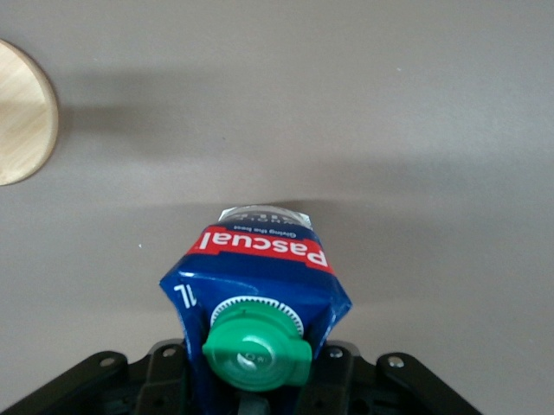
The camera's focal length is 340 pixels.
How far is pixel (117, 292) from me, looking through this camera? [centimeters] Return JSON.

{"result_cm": 30.7}

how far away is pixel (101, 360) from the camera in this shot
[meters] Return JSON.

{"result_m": 0.108}

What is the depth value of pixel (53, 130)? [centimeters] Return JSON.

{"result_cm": 27.9}

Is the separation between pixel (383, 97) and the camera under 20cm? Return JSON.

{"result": false}

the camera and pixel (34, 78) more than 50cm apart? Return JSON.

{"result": false}

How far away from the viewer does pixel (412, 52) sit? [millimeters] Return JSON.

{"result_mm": 280}

